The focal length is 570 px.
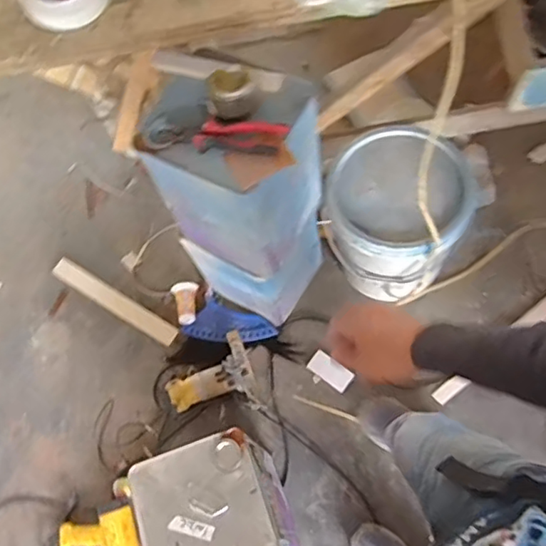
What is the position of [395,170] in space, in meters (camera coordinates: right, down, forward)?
(0.261, -0.220, 1.224)

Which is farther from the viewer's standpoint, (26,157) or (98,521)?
(26,157)

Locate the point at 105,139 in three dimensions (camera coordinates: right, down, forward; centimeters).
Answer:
(-50.0, -39.8, 171.1)

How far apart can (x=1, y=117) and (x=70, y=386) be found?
84.3cm

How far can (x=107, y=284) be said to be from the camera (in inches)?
61.42

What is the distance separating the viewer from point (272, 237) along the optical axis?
1.074 metres

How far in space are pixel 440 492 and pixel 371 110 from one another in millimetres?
1267

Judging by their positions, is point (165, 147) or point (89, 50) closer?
point (89, 50)

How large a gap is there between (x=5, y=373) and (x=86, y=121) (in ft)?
2.521

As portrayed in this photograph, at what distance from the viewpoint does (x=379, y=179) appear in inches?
47.86

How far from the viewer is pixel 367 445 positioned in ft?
4.421

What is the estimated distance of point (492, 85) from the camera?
5.034 feet

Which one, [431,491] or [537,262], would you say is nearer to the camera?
[431,491]

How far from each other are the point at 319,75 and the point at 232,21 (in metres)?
0.984

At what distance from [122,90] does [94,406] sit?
794 millimetres

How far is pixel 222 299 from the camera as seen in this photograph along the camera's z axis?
4.897 ft

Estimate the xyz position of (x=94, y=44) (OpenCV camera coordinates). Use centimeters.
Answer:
(-25.6, -32.7, 82.1)

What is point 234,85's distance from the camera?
87.4 cm

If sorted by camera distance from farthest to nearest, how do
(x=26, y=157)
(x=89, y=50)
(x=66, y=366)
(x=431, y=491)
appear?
(x=26, y=157)
(x=66, y=366)
(x=89, y=50)
(x=431, y=491)

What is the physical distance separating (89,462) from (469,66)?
140.9 centimetres

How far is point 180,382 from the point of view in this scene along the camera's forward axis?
137.4 cm

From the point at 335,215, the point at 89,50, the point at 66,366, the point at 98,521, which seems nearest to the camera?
the point at 89,50

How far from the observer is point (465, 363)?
53.0cm
